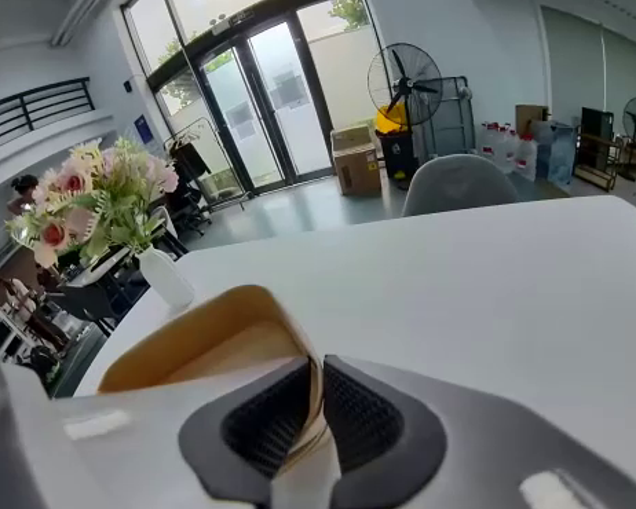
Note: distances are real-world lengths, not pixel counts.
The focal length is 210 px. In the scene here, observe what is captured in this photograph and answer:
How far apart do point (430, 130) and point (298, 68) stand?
1929 millimetres

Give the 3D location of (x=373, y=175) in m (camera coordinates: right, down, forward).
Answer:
(0.648, -0.918, 2.277)

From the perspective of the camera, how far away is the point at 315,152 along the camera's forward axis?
2.998 m

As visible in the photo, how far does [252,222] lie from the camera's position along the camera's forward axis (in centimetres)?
267.8

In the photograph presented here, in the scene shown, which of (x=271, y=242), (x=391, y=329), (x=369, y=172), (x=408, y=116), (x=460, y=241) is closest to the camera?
(x=391, y=329)

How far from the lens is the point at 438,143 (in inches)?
85.30

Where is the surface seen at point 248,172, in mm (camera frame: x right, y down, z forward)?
(-1184, -1397, 3300)

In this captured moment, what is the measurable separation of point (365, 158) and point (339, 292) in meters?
2.251

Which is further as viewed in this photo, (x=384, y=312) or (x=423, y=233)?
(x=423, y=233)

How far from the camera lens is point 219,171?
3.288 metres

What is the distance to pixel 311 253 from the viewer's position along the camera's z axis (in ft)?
1.246

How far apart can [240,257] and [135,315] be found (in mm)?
292

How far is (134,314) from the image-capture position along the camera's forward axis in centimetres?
38.7

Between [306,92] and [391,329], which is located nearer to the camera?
[391,329]

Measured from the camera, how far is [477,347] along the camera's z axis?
0.173m

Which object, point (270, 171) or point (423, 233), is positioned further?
point (270, 171)

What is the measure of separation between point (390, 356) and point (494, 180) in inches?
22.30

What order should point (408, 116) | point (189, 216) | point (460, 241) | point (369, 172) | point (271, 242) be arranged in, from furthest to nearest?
point (189, 216)
point (369, 172)
point (408, 116)
point (271, 242)
point (460, 241)

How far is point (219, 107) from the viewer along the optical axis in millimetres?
2630

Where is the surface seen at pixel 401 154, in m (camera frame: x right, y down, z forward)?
(1.015, -1.214, 2.286)

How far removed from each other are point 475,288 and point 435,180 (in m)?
0.387

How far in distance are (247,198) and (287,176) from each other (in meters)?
0.819

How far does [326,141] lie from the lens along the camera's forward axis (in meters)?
2.846
